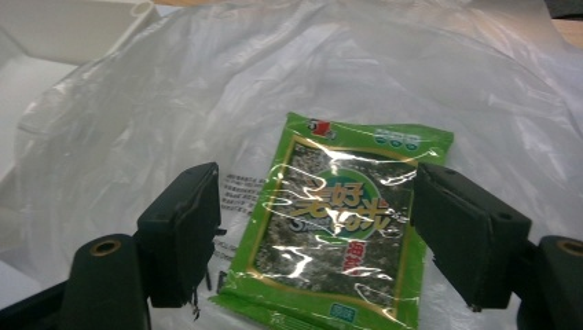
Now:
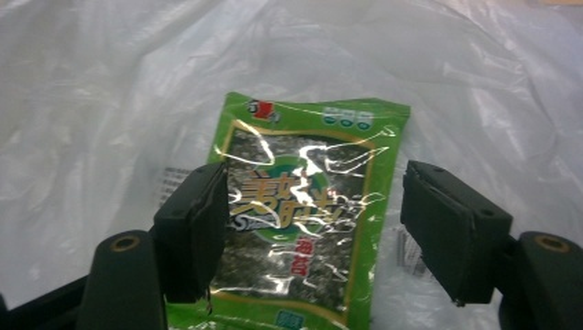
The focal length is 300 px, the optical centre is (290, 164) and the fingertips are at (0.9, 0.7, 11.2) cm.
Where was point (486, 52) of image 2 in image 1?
[528, 87]
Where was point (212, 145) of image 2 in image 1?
[272, 155]
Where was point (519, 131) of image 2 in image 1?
[559, 154]
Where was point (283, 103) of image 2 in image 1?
[339, 123]
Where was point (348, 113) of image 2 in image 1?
[398, 135]
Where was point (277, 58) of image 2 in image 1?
[330, 86]
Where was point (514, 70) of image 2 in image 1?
[555, 102]
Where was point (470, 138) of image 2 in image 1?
[512, 161]
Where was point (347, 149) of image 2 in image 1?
[395, 166]
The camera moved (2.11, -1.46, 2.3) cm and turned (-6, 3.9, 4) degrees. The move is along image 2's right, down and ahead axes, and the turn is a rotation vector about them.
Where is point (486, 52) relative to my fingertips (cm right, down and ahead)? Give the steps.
Same point in image 1: (528, 87)
Lens distortion: small, but the point shifts too little to triangulate reliably
Depth ≈ 13.1 cm
Right of the camera = (x - centre x) × depth / focal length = (486 - 290) × 13.1 / 300 = 8.6 cm
Down from the camera = (y - centre y) × depth / focal length = (52 - 164) × 13.1 / 300 = -4.9 cm
Offset = (right, down, depth) - fingertips = (8.6, -4.9, 13.1) - (0.9, 0.7, 11.2) = (7.7, -5.6, 1.9) cm
Would closing now pinch that exact spot? no
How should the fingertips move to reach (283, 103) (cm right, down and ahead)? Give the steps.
Same point in image 1: (339, 123)
Lens distortion: small
Corrected for the turn = (339, 123) rotated by (6, -3.9, -4) degrees = (315, 88)
Disparity in x = 315 - 283 = 32 px
Pixels from centre = 315 - 290 = 25 px
Depth = (focal length × move right - pixels from centre × move ahead) / disparity = (300 × 2.11 - 25 × 2.3) / 32 = (633 - 57.5) / 32 = 575.5 / 32 = 18.0 cm
Right of the camera = (x - centre x) × depth / focal length = (283 - 290) × 18.0 / 300 = -0.4 cm
Down from the camera = (y - centre y) × depth / focal length = (103 - 164) × 18.0 / 300 = -3.7 cm
Offset = (right, down, depth) - fingertips = (-0.4, -3.7, 18.0) - (0.9, 0.7, 11.2) = (-1.3, -4.4, 6.8) cm
Would closing now pinch that exact spot? no
